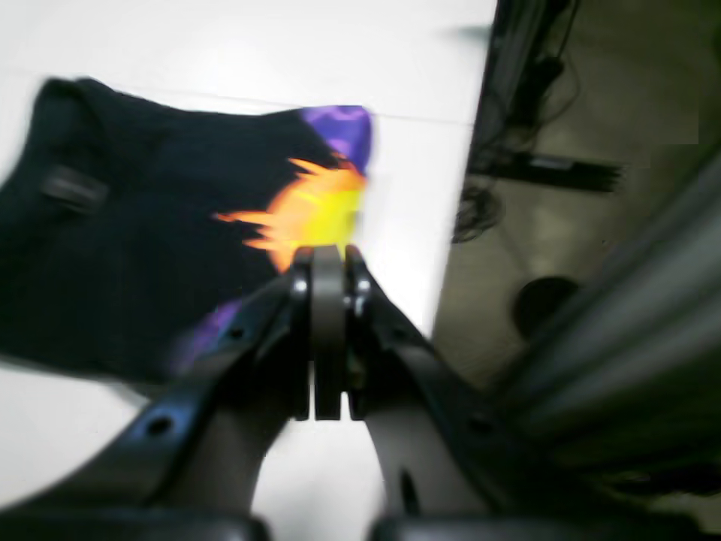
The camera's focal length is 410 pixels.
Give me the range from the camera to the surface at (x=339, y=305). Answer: 9.5 centimetres
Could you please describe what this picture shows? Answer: A dark piece of fabric with a colourful print lies on a white tabletop beneath a black gripper, with a floor and some cables visible to the right.
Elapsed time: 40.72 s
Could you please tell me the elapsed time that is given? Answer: 40.72 s
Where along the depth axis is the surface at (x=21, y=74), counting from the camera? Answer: 32.7 centimetres
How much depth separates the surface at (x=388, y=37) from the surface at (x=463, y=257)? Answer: 71.7 centimetres
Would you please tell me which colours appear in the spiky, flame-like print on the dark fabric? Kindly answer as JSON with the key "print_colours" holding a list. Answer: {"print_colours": ["orange", "yellow"]}
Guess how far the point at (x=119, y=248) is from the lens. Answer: 22.3 centimetres
